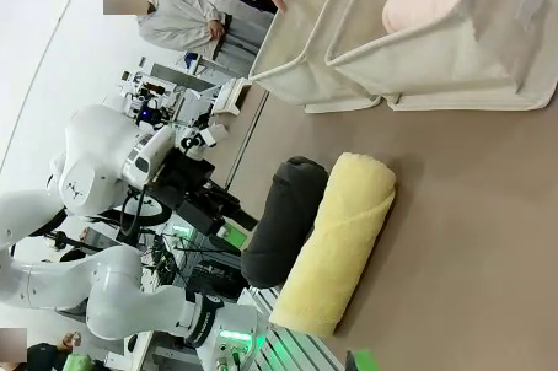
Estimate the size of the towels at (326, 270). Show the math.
True size ~ 21.4 cm
Opposite edges: (301, 331), (374, 158)
Size in the image = sqrt((374 - 301)**2 + (331 - 158)**2) = 188 px
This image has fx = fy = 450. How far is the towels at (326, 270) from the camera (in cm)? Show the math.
Depth = focal length * true size / size in the image = 450 * 21.4 / 188 = 51.2 cm
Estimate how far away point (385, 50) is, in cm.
39.6
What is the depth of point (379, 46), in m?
0.390
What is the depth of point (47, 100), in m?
4.146
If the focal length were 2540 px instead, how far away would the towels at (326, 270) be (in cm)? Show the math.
Depth = focal length * true size / size in the image = 2540 * 21.4 / 188 = 289.1 cm
